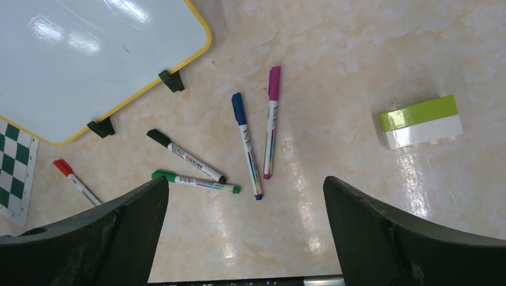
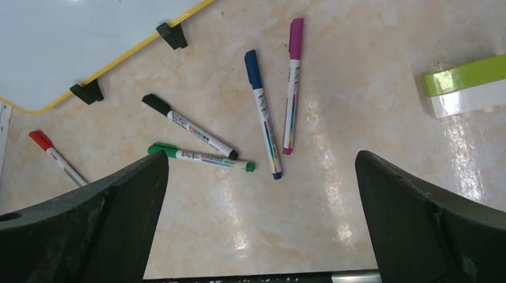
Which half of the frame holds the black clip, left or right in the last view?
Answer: left
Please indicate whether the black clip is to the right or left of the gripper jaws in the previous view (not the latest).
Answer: left
